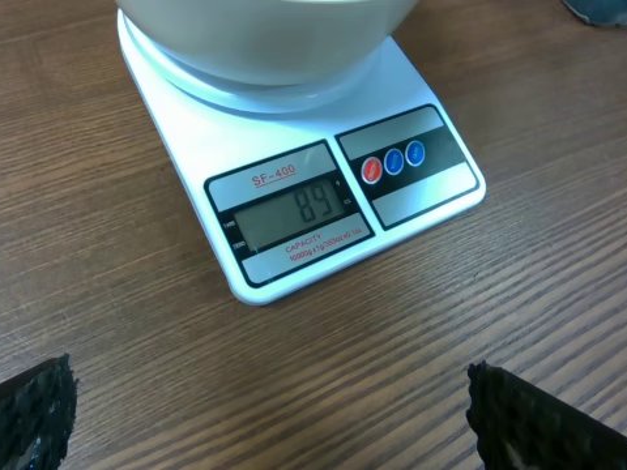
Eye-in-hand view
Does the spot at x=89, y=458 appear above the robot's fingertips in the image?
no

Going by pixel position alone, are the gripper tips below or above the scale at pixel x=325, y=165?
below

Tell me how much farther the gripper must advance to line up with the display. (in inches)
about 4.5 inches

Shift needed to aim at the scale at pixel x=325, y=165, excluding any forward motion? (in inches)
0.9 inches to the right and 0.4 inches up

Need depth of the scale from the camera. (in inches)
about 8.4 inches

